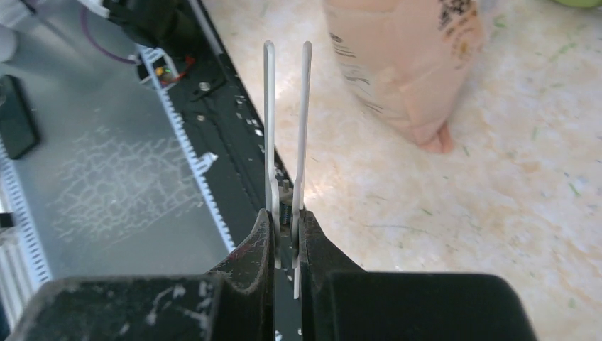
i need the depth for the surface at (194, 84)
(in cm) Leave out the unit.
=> 49.0
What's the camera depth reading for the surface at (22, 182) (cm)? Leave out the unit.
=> 57.1
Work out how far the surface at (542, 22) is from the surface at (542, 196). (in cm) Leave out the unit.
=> 21.6
